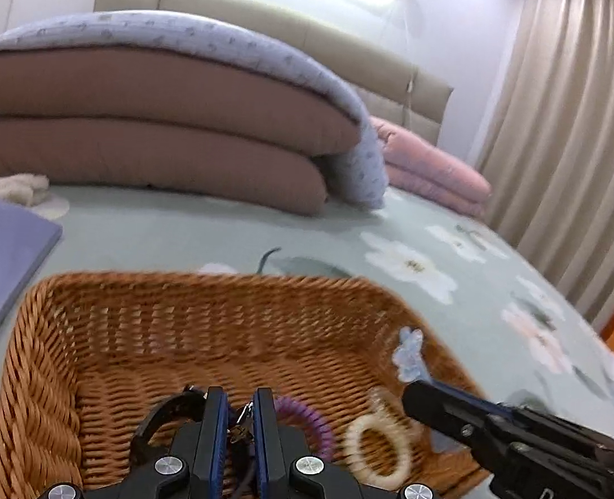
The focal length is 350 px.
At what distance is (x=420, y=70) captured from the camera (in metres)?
1.707

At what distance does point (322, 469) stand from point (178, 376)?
0.162 meters

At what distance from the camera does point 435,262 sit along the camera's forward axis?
662 mm

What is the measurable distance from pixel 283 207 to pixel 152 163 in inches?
8.88

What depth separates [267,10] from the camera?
1313 millimetres

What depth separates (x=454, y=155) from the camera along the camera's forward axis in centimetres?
218.1

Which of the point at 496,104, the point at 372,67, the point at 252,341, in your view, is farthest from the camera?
the point at 496,104

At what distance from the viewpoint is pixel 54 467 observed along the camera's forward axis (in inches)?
3.95

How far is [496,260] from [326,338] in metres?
0.880

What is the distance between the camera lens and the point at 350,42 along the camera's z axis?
150.4cm

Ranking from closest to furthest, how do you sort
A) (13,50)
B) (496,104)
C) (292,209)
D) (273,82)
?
(13,50) → (273,82) → (292,209) → (496,104)

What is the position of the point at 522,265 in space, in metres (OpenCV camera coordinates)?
(0.797, 0.023, 1.104)

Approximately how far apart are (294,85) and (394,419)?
50.7 centimetres

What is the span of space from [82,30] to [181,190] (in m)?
0.303

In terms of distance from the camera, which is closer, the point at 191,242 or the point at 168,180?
the point at 191,242

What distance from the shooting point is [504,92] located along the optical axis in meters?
1.914

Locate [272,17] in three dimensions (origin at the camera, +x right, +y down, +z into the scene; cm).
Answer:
(-9.7, -106.9, 132.9)

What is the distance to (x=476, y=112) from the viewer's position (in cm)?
206.2

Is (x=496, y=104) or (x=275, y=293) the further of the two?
(x=496, y=104)

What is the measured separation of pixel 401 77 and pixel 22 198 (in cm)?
183.1

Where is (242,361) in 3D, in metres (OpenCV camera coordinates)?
(-0.046, 0.081, 0.240)

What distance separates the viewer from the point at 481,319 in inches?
19.93

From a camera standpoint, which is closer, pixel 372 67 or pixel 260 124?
pixel 260 124
